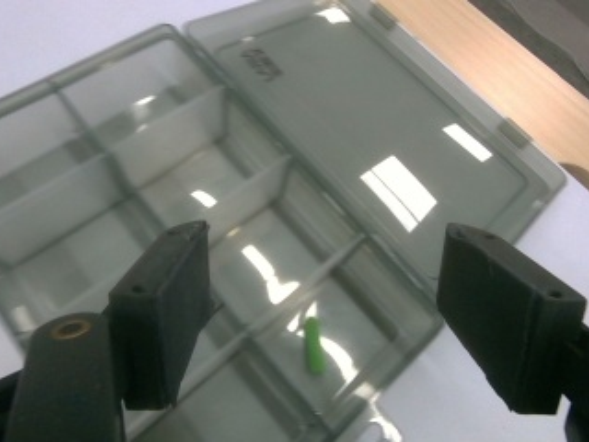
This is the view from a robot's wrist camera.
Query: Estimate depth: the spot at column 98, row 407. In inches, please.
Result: 1.9 in
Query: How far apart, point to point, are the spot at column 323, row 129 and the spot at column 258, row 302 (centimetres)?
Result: 10.5 cm
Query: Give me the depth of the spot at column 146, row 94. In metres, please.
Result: 0.222 m
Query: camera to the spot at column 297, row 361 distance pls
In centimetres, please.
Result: 18.3 cm
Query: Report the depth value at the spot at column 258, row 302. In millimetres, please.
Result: 191 mm
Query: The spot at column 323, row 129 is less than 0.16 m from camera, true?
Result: no
